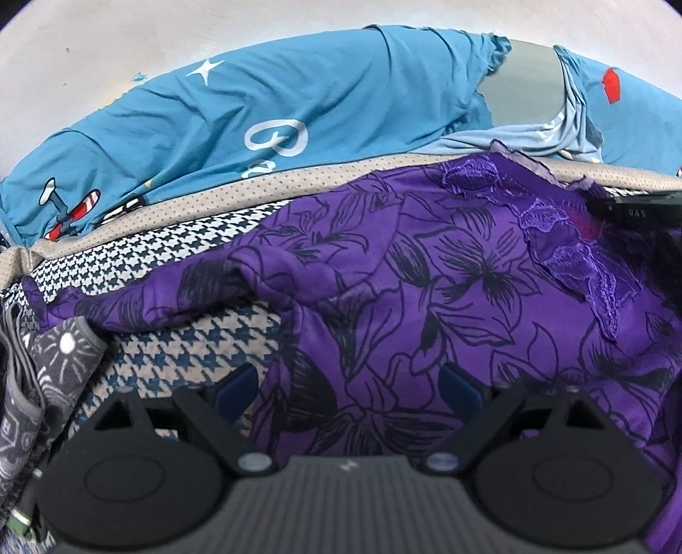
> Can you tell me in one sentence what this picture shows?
A gripper is held in front of a purple garment with black floral drawings and lacy trim, spread over a black-and-white houndstooth cover, with blue printed fabric behind it and a grey patterned cloth at the left.
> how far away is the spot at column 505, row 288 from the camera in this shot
Approximately 21.5 centimetres.
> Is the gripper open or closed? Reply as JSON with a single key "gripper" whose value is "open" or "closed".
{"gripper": "open"}
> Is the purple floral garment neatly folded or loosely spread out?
Loosely spread out, with wrinkles
